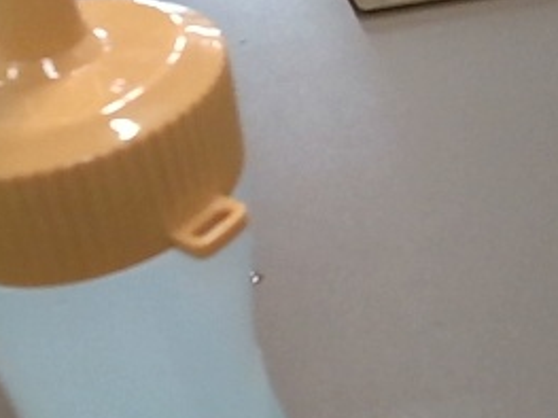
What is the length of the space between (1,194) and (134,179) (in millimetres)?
17

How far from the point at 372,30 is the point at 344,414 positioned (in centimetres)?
25.9

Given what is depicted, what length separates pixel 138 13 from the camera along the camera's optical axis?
12.0 centimetres

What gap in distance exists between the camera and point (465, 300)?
11.52 inches

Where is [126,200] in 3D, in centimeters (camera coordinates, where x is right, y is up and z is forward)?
(-1.9, 0.1, 10.3)

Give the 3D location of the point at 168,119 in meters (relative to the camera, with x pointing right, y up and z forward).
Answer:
(-0.014, 0.011, 0.103)

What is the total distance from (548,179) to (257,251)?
0.391 ft

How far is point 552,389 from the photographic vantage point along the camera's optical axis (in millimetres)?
261

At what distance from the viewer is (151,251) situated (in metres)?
0.108

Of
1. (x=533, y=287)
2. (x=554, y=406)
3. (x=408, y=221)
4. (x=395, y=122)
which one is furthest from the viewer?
(x=395, y=122)

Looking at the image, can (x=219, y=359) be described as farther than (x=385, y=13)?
No

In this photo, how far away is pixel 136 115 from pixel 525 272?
8.92 inches

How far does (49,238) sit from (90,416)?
0.113 ft

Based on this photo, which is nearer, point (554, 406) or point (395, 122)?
point (554, 406)

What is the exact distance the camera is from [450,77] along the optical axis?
0.411 meters

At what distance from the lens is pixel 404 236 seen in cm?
32.1

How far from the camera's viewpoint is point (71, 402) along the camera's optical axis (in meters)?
0.121

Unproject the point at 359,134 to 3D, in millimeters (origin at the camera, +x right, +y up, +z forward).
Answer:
(35, 34, 380)

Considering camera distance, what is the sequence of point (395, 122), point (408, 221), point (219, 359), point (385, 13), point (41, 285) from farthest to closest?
point (385, 13), point (395, 122), point (408, 221), point (219, 359), point (41, 285)

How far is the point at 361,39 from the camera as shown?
0.452m

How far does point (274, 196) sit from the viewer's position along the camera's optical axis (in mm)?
350

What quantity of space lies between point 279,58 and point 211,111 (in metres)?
0.345
